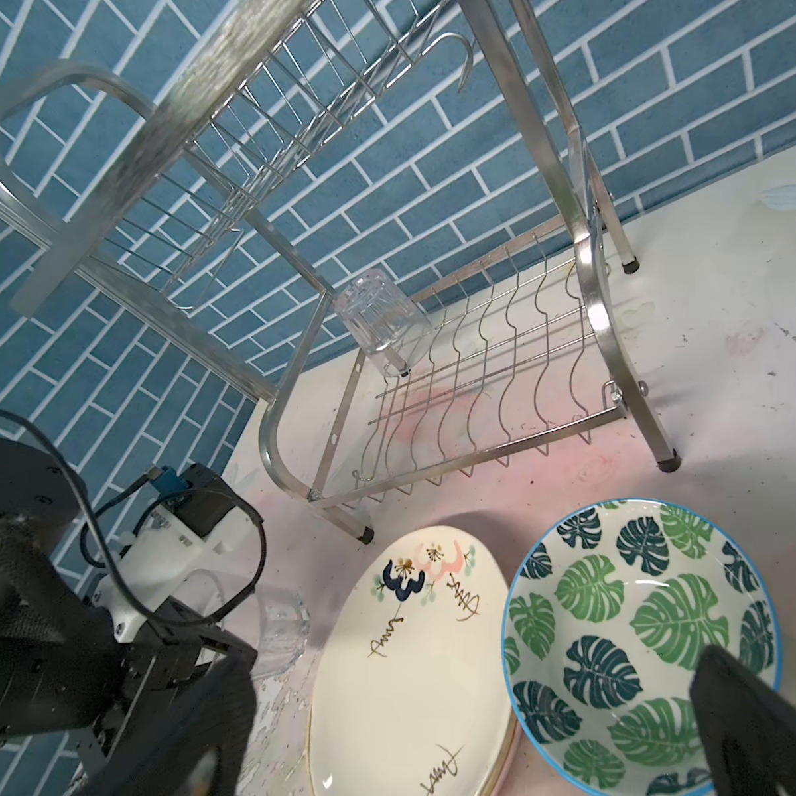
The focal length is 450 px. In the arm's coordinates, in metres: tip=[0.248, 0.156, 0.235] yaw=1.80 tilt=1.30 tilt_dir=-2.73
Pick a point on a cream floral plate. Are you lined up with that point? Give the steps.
Cream floral plate: at (412, 725)
Where the gripper would land if lowered straight down: (661, 771)
Offset right in the image: about -0.173 m
Offset up in the image: about 0.046 m
Image right, in the arm's axes = (cos(yaw), sin(yaw)) = (cos(1.80), sin(1.80)) = (-0.227, 0.974)
Image up, in the arm's axes = (-sin(yaw), cos(yaw)) = (-0.974, -0.227)
Move = offset right * image right + offset up * image up = -0.173 * (-0.227, 0.974) + 0.046 * (-0.974, -0.227) = (-0.006, -0.179) m
New position = tip + move = (0.248, 0.156) + (-0.006, -0.179) = (0.242, -0.023) m
Length of the move = sqrt((-0.006)^2 + (-0.179)^2) = 0.179 m
Lined up (within 0.02 m)? 0.179 >= 0.02, so no
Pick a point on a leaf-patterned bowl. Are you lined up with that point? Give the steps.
Leaf-patterned bowl: at (634, 587)
Where the gripper would land if lowered straight down: (661, 771)
Offset right in the image: about 0.002 m
Offset up in the image: about 0.084 m
Image right, in the arm's axes = (cos(yaw), sin(yaw)) = (cos(1.80), sin(1.80)) = (-0.227, 0.974)
Image up, in the arm's axes = (-sin(yaw), cos(yaw)) = (-0.974, -0.227)
Move = offset right * image right + offset up * image up = 0.002 * (-0.227, 0.974) + 0.084 * (-0.974, -0.227) = (-0.082, -0.017) m
New position = tip + move = (0.248, 0.156) + (-0.082, -0.017) = (0.166, 0.139) m
Length of the move = sqrt((-0.082)^2 + (-0.017)^2) = 0.084 m
Lined up (within 0.02 m)? 0.084 >= 0.02, so no
